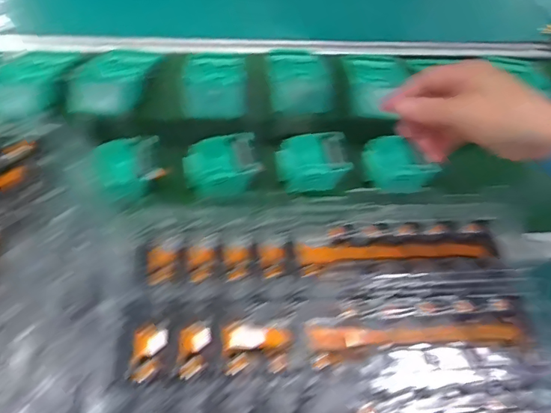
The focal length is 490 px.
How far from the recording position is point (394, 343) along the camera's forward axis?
1.316 ft

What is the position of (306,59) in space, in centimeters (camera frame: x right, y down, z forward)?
(5.3, -25.2, 84.4)

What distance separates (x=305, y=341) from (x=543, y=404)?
19.3cm

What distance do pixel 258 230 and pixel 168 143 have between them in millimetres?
364

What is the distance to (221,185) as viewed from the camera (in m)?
0.63

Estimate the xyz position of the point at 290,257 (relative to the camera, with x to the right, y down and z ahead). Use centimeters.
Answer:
(1.4, 4.8, 45.9)

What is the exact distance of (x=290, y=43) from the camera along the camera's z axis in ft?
3.08

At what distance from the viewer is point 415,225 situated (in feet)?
1.57

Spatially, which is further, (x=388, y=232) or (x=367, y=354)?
(x=388, y=232)

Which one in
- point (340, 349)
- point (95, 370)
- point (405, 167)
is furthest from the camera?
point (405, 167)

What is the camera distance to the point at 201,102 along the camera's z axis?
75.4cm

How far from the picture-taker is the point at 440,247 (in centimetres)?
47.0

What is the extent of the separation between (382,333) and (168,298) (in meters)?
0.18

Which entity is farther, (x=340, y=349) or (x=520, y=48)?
(x=520, y=48)

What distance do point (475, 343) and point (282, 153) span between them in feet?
1.15

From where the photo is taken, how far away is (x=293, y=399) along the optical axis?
0.36 metres

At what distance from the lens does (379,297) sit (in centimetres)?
42.1

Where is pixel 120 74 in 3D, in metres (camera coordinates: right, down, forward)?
(-0.239, -0.203, 0.766)

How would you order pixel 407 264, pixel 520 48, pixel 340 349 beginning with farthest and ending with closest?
pixel 520 48
pixel 407 264
pixel 340 349

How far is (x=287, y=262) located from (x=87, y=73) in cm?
49.6

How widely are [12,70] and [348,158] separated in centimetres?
51.2

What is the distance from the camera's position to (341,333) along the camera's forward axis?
15.91 inches

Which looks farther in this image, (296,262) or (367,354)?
(296,262)
